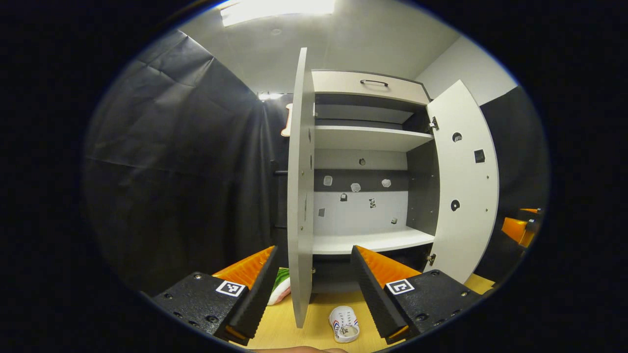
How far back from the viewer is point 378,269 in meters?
0.093

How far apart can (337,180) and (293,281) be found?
55.2 cm

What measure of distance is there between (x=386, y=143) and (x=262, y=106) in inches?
36.71

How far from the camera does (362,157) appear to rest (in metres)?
0.706

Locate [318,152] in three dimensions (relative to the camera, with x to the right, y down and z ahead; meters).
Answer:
(0.024, -0.129, 0.708)

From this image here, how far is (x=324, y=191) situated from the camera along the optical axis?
688 mm

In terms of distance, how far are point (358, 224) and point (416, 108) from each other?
666 mm

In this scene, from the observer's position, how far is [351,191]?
689 mm

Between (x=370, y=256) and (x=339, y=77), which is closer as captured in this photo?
(x=370, y=256)

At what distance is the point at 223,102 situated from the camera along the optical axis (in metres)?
0.695

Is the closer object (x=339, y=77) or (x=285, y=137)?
(x=339, y=77)

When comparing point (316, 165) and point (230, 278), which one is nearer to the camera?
point (230, 278)

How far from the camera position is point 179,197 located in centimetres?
44.1

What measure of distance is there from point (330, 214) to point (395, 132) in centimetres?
47.3

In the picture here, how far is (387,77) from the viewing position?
49.4cm

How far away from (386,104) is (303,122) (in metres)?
0.525

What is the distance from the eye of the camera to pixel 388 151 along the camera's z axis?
0.709m

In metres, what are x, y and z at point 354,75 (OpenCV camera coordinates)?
(0.176, -0.486, 0.514)

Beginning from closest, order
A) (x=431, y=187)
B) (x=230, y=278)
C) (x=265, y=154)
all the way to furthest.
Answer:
(x=230, y=278), (x=431, y=187), (x=265, y=154)

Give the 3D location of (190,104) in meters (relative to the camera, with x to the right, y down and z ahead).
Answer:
(-0.551, -0.369, 0.464)

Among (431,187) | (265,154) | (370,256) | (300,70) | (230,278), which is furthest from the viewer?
(265,154)

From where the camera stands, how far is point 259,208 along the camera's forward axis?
0.913m

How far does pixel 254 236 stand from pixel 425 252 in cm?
93.3
